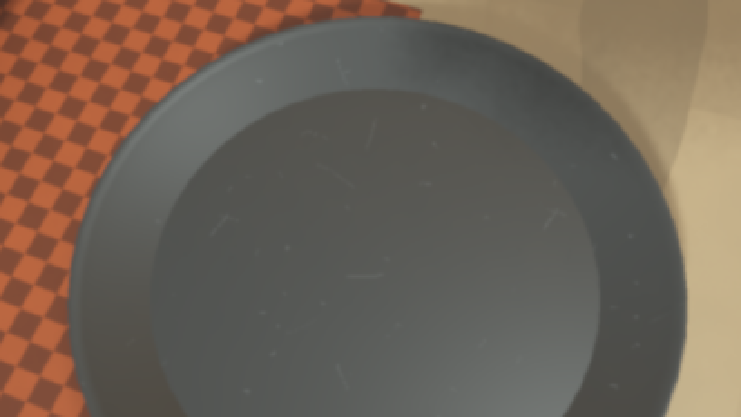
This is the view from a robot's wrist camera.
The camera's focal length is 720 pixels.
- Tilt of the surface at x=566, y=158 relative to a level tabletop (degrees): 29 degrees
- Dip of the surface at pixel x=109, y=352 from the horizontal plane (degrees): 30 degrees
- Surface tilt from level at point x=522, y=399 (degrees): 0 degrees
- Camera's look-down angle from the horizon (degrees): 64 degrees
